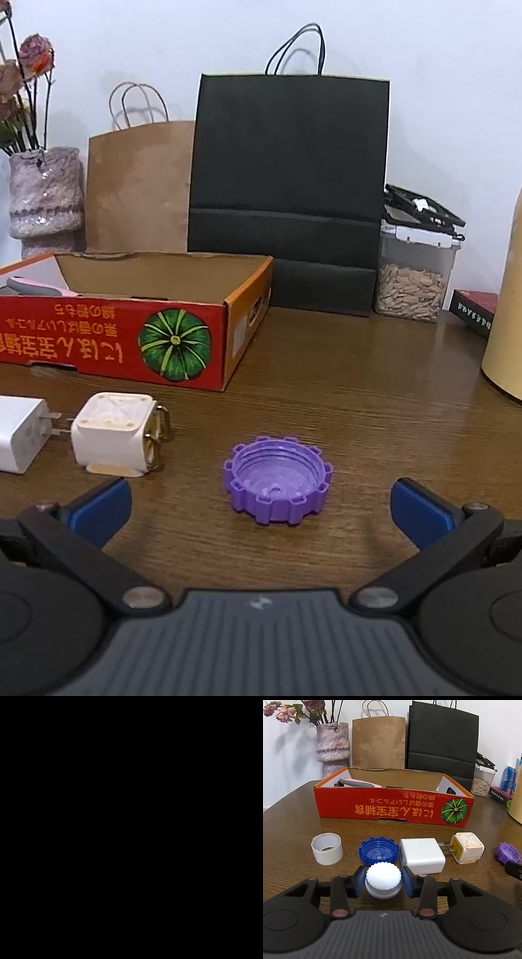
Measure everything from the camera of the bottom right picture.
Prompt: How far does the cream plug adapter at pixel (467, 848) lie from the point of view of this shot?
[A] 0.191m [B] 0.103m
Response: [A] 0.191m

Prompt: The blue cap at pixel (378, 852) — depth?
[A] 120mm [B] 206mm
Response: [B] 206mm

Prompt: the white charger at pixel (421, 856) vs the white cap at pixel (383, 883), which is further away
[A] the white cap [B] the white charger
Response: [B] the white charger

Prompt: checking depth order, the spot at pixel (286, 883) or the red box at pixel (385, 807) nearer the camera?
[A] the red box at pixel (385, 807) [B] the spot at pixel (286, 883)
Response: [B] the spot at pixel (286, 883)

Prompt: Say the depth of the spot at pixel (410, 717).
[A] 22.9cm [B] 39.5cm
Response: [B] 39.5cm

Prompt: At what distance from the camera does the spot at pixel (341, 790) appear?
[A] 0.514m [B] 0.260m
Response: [B] 0.260m

